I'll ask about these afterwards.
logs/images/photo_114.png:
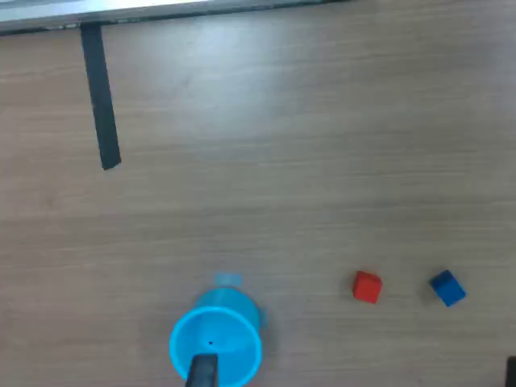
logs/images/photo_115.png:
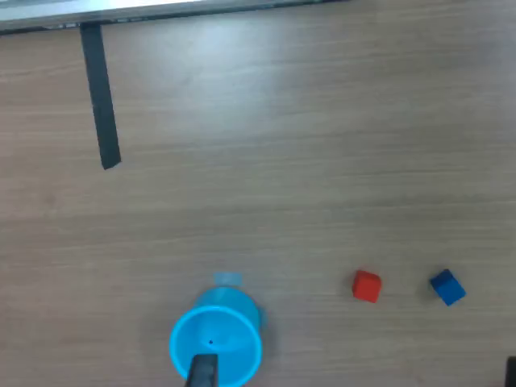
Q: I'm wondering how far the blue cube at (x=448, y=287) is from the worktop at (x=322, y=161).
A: 194 millimetres
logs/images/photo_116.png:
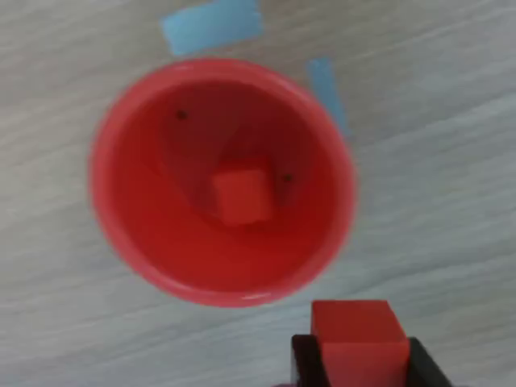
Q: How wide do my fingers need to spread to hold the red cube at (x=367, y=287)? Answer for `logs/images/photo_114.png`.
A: 30 millimetres
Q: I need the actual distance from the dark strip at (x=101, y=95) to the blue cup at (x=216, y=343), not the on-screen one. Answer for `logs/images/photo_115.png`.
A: 320 millimetres
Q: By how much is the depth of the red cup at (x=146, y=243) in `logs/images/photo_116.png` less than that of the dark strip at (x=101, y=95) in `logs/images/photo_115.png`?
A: 361 millimetres
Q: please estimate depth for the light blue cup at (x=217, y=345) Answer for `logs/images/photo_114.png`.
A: 599 millimetres
